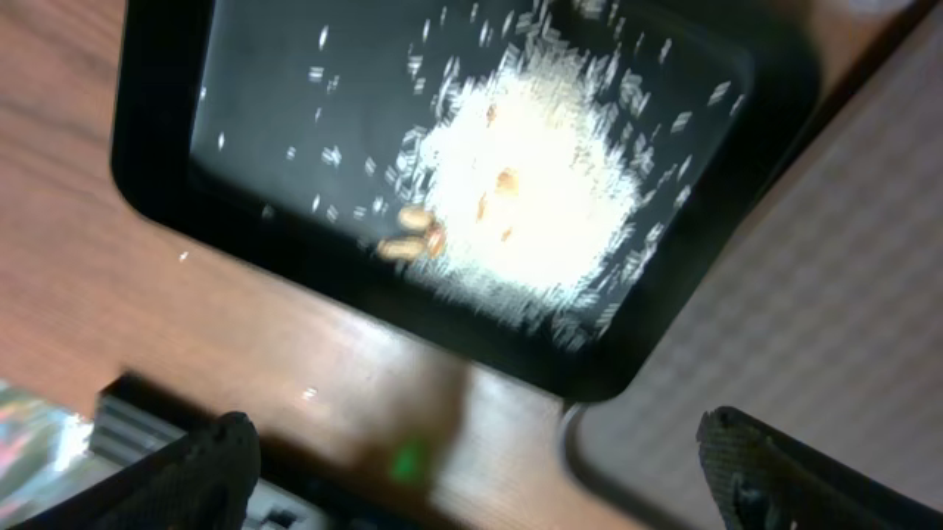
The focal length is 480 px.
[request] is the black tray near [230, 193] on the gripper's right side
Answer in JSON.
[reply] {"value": false}
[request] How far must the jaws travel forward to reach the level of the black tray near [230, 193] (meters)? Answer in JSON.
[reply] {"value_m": 0.183}
